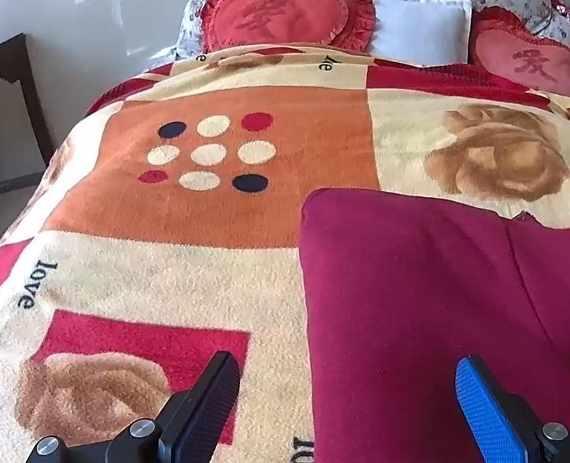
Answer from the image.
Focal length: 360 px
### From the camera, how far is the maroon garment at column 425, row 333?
It's roughly 158 millimeters from the lens.

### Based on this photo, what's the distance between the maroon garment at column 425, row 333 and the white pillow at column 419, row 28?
They're about 837 millimeters apart.

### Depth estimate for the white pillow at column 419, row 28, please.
Roughly 732 millimeters from the viewpoint.

